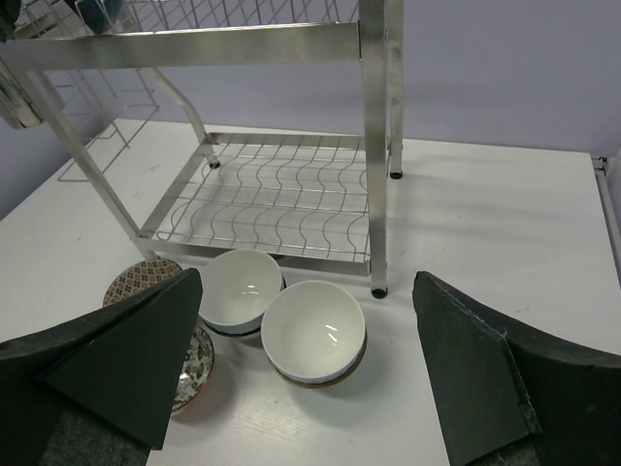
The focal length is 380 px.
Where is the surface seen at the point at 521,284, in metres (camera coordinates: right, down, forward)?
(0.285, 0.077, 0.528)

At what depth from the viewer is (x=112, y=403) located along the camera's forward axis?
0.087 meters

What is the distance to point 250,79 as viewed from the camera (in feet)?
2.622

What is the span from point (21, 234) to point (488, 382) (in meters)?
0.911

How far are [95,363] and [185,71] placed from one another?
880 millimetres

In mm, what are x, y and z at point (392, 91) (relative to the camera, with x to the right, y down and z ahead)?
(112, -208, 570)

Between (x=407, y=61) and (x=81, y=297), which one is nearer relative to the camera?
(x=81, y=297)

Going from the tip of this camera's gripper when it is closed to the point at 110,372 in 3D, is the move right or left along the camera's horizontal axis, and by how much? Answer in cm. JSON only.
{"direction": "left", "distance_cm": 4.2}

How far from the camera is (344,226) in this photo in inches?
25.13

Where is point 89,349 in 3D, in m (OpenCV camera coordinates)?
(-0.048, 0.025, 0.078)

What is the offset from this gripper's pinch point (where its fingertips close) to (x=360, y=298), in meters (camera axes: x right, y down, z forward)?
(0.066, 0.081, 0.398)

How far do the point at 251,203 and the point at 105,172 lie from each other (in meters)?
0.389

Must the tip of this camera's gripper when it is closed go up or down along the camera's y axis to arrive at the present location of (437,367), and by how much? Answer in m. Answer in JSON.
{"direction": "down", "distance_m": 0.024}

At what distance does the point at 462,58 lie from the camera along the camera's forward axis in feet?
2.096

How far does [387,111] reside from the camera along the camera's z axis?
34.5 centimetres

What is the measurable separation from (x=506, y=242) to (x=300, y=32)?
0.450 meters

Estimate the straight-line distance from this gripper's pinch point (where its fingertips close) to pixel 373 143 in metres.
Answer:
0.246

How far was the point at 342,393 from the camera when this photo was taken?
0.462 metres

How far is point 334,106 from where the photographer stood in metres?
0.785

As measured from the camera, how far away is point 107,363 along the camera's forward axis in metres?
0.085

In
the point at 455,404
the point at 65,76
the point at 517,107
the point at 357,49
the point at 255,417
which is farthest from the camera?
the point at 65,76

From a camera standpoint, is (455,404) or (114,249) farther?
(114,249)

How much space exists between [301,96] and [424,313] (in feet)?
2.409

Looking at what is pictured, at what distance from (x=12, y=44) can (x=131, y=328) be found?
0.419 metres

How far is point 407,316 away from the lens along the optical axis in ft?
1.705

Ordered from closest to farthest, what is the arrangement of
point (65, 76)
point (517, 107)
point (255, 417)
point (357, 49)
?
point (357, 49), point (255, 417), point (517, 107), point (65, 76)

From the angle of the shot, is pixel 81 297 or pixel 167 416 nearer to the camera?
pixel 167 416
